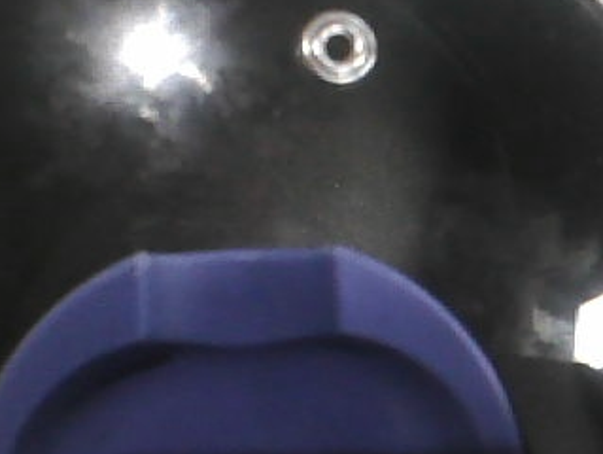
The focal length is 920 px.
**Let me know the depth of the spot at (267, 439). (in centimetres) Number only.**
8.9

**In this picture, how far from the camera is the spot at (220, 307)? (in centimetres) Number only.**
8.6

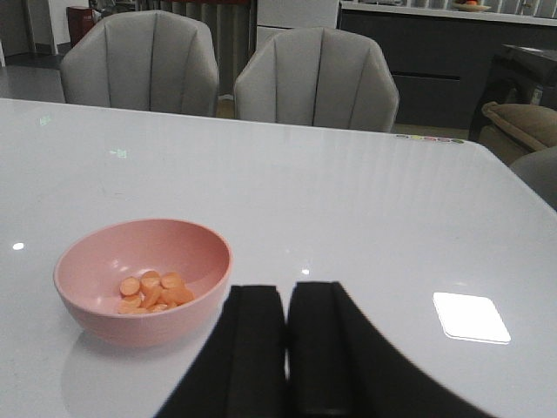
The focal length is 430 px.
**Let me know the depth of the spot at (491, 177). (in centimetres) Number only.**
72.8

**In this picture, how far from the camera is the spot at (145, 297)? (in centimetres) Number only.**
37.6

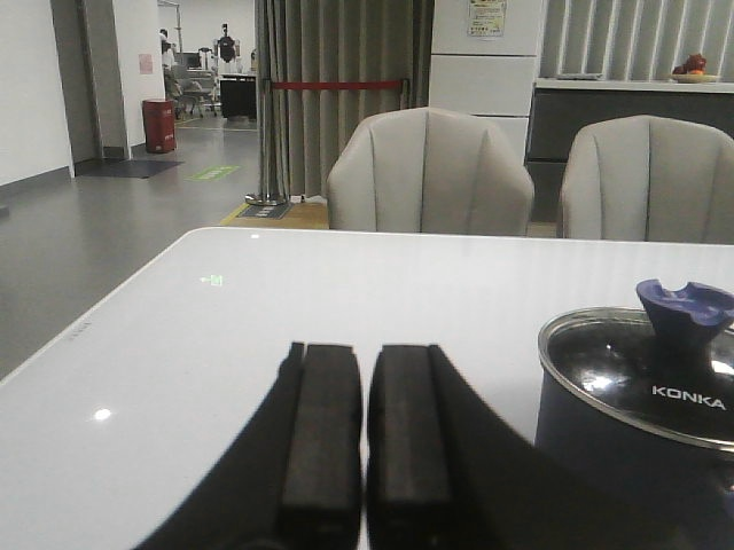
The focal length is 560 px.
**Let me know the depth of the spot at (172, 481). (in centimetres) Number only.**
37.7

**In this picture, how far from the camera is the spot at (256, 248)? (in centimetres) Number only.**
84.1

